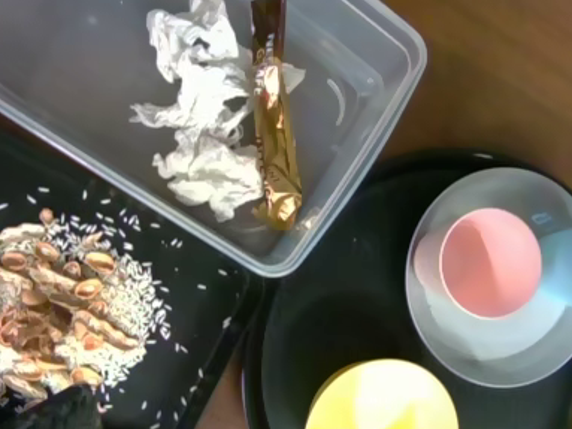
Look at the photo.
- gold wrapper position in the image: (x=275, y=117)
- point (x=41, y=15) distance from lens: 37.7 cm
